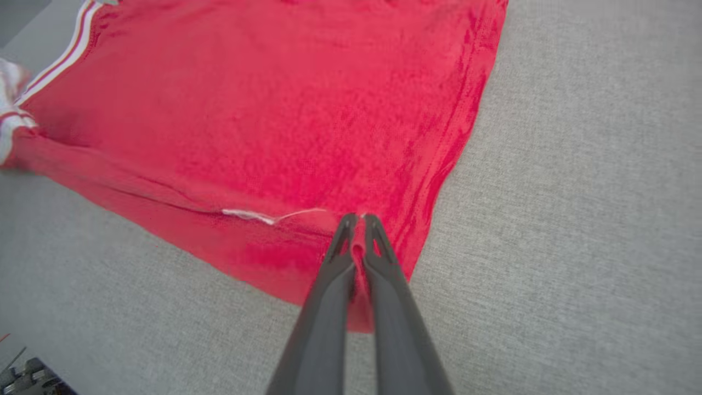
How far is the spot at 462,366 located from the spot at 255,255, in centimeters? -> 13.0
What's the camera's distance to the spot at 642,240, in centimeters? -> 14.0
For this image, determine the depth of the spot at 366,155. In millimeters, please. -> 178
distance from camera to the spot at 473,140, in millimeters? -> 175
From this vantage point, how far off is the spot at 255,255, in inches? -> 6.5
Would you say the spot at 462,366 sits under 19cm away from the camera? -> Yes.
